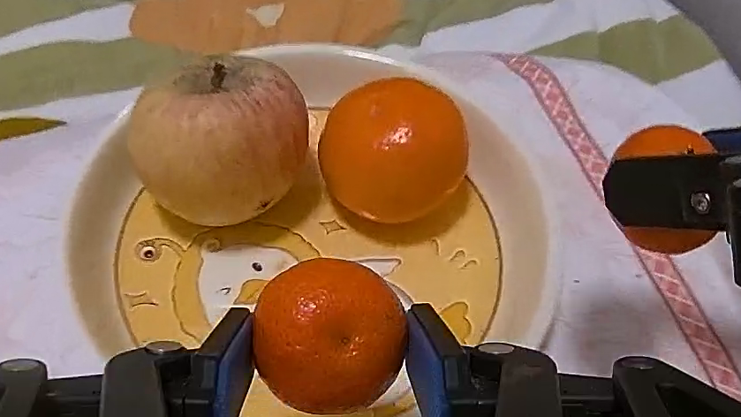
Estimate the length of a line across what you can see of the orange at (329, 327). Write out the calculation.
Actual size ~ 3.4 cm
Edges: (329, 258), (329, 413)
Apparent size = 413 - 258 = 155 px
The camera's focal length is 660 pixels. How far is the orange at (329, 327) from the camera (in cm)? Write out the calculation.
Distance from the camera = focal length * actual size / apparent size = 660 * 3.4 / 155 = 14.5 cm
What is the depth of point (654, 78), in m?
0.592
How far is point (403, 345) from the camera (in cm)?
14.1
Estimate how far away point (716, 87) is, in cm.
58.4
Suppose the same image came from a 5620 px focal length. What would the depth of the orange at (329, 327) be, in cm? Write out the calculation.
Distance from the camera = focal length * actual size / apparent size = 5620 * 3.4 / 155 = 123.3 cm
